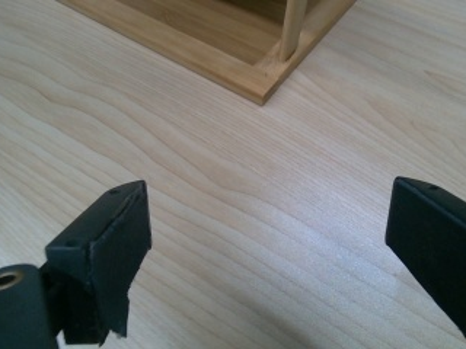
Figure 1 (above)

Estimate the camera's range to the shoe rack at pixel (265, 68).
22 centimetres
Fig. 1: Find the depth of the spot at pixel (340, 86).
22 centimetres
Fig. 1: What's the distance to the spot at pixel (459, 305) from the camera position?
7 centimetres
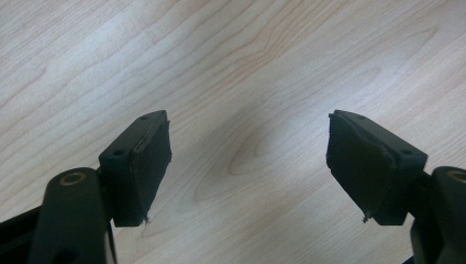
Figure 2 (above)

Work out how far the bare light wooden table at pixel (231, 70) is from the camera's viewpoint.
16 centimetres
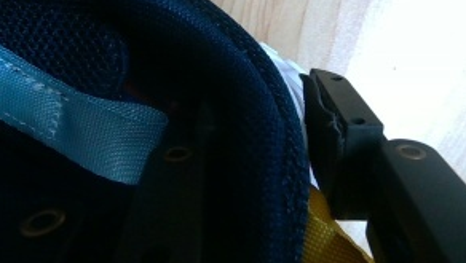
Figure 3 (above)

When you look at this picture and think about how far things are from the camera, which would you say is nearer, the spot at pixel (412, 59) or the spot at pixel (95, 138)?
the spot at pixel (95, 138)
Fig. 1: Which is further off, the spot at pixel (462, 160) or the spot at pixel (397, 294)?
the spot at pixel (462, 160)
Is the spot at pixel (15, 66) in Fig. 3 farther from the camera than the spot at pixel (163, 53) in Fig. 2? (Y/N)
N
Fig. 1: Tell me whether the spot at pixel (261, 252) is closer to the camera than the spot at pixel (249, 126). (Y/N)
Y
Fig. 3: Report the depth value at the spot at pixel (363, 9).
17 centimetres
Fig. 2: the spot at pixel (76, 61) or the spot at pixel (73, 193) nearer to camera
the spot at pixel (73, 193)
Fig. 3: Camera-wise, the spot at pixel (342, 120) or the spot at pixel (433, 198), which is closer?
the spot at pixel (433, 198)
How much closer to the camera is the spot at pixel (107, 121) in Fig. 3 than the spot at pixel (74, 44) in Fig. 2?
5 centimetres
